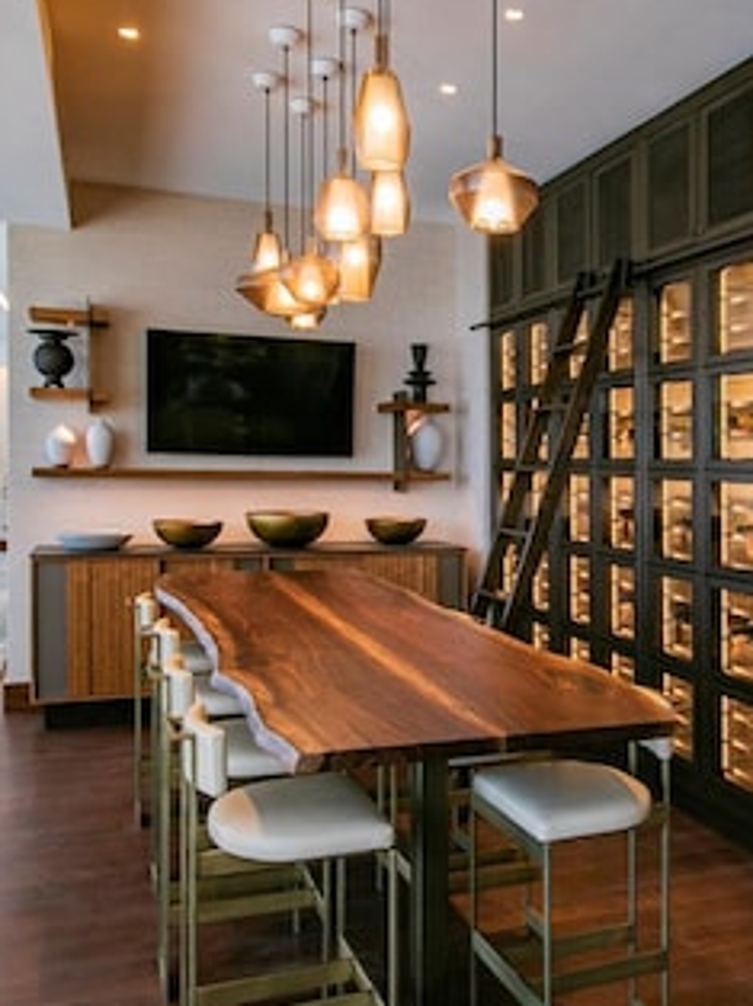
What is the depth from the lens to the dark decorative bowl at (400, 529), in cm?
618.4
